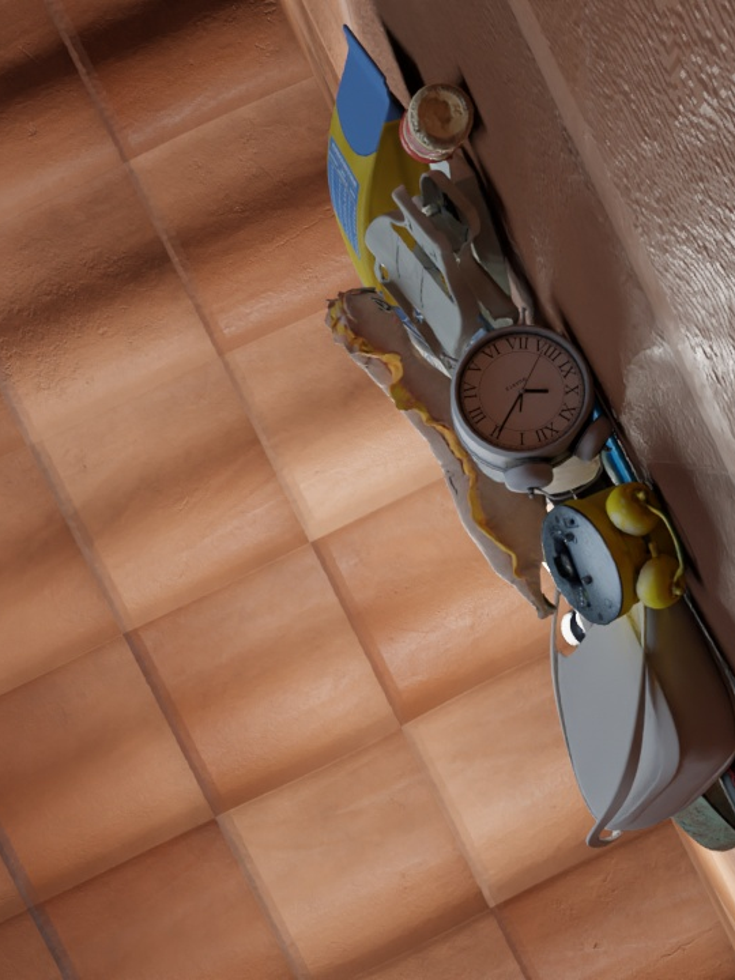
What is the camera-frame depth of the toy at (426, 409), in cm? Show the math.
Edge pixels: (338, 294), (556, 610)
Physical size parallel to the image plane ≈ 29.3 cm
Apparent size = √((556 - 338)² + (610 - 294)²) = 384 px
Focal length ≈ 1250 px
Distance = focal length · physical size / apparent size = 1250 · 29.3 / 384 = 95.4 cm
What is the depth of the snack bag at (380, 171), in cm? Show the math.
Edge pixels: (343, 28), (377, 288)
Physical size parallel to the image plane ≈ 22.1 cm
Apparent size = √((377 - 343)² + (288 - 28)²) = 262 px
Distance = focal length · physical size / apparent size = 1250 · 22.1 / 262 = 105.4 cm
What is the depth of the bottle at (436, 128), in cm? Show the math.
Edge pixels: (436, 84), (436, 163)
Physical size parallel to the image plane ≈ 5.0 cm
Apparent size = 163 - 84 = 79 px
Distance = focal length · physical size / apparent size = 1250 · 5.0 / 79 = 79.1 cm
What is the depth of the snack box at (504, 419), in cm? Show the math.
Edge pixels: (514, 324), (514, 492)
Physical size parallel to the image plane ≈ 16.9 cm
Apparent size = 492 - 324 = 168 px
Distance = focal length · physical size / apparent size = 1250 · 16.9 / 168 = 125.7 cm
